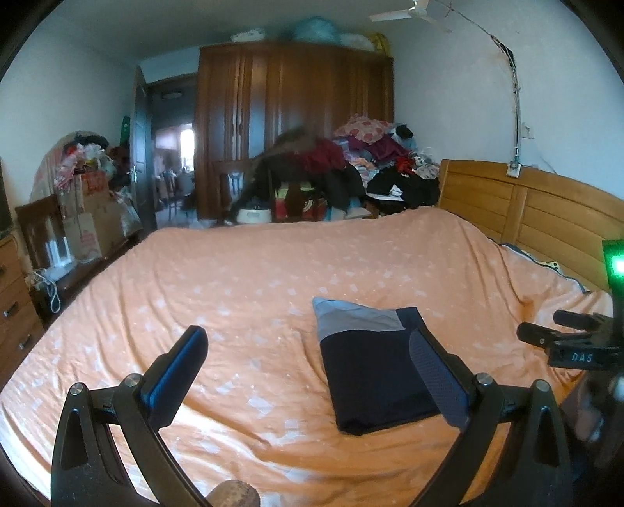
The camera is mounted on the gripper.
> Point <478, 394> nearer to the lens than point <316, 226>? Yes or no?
Yes.
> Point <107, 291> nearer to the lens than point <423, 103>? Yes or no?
Yes.
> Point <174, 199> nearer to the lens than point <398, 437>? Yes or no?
No.
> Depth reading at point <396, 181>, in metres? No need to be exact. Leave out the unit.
1.5
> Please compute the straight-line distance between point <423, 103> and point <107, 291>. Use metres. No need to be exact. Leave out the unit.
2.3
